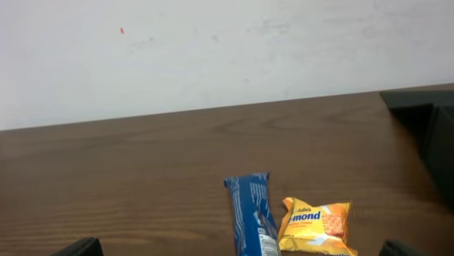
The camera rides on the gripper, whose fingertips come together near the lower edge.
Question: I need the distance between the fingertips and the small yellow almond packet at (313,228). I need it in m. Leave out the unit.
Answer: 0.201

